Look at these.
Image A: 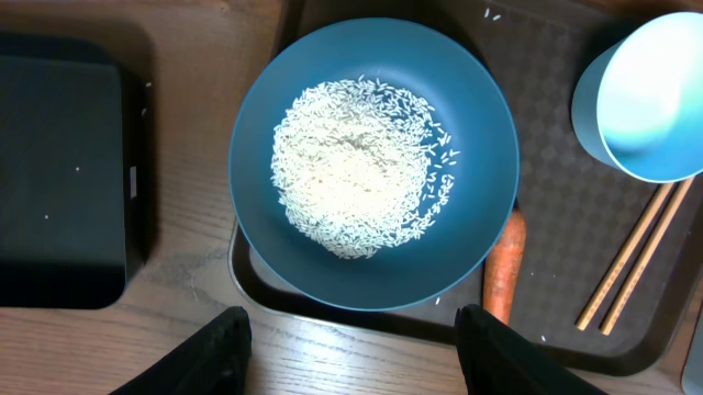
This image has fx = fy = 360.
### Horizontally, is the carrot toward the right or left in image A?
right

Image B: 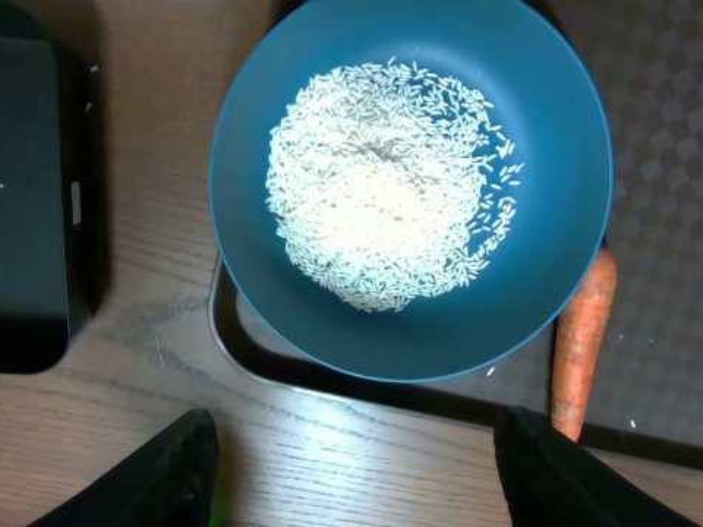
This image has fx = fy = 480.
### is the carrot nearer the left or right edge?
right

